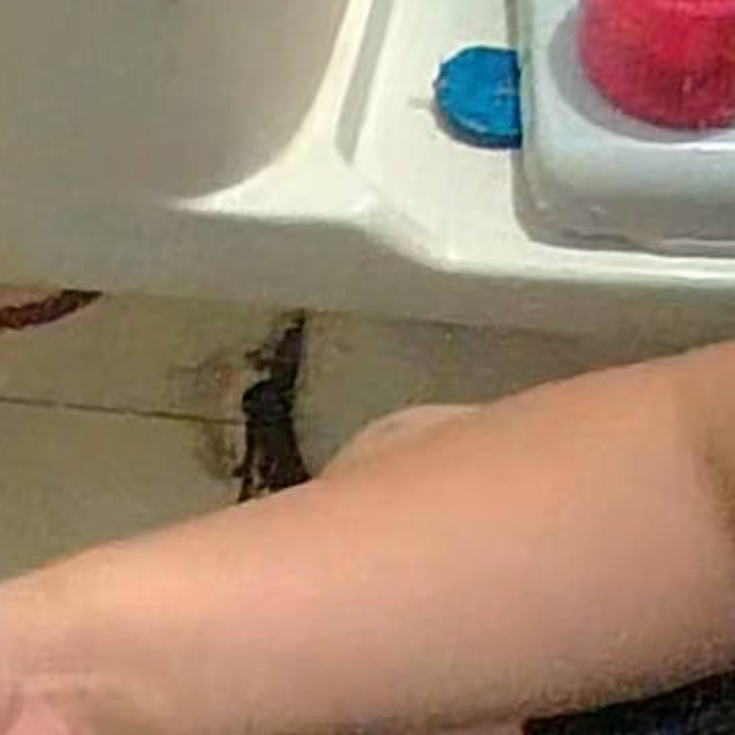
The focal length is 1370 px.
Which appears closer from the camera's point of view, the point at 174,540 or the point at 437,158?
the point at 174,540

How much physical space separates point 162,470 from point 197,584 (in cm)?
66.1

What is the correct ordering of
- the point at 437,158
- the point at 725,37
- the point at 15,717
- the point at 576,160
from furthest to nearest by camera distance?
the point at 437,158 → the point at 576,160 → the point at 725,37 → the point at 15,717

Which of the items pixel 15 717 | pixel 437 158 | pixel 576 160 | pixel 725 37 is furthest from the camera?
pixel 437 158

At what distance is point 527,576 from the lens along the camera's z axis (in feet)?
1.291

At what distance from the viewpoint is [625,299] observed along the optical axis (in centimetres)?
63.3

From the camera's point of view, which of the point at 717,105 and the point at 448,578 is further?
the point at 717,105

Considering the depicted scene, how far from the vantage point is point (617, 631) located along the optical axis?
1.302ft

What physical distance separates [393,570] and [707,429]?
9.8cm

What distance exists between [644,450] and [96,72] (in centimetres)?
35.8

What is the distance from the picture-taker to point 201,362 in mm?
1103

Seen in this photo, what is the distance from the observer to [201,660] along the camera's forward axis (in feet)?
1.259

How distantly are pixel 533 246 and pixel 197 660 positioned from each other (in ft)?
1.015

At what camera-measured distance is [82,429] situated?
1050 millimetres

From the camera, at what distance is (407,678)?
394 millimetres

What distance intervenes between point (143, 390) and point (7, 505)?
0.140 metres

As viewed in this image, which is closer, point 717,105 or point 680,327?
point 717,105

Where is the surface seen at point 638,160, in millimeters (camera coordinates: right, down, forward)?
(120, -92, 602)

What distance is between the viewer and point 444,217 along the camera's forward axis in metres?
0.639

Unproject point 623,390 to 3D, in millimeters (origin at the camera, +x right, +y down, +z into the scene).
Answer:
(75, 7, 403)

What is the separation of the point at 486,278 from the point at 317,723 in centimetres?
28.6

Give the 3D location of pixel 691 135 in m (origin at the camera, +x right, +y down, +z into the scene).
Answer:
(0.142, -0.101, 0.595)

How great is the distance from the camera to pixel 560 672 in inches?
15.70
